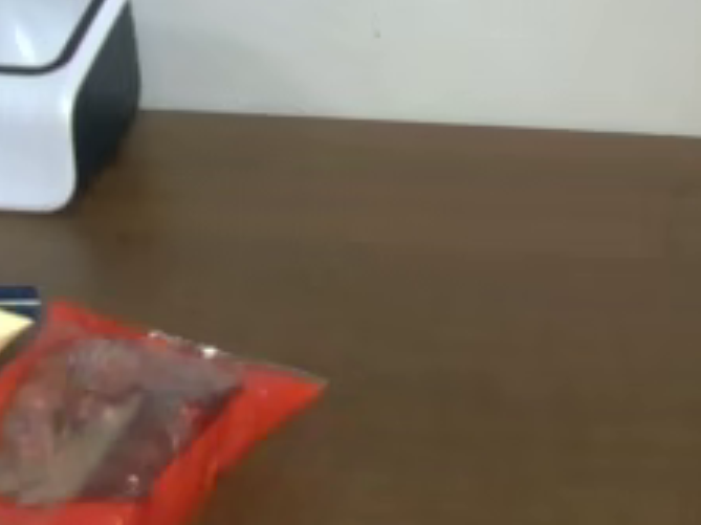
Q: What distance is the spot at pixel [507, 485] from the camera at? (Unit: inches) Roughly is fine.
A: About 14 inches.
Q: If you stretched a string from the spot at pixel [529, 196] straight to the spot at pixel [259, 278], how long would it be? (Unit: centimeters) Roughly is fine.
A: Roughly 15 centimeters.
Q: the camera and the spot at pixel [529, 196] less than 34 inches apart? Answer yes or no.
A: yes
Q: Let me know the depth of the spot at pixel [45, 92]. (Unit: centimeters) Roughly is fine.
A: Somewhere near 52 centimeters.
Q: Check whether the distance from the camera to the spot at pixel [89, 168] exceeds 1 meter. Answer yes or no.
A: no
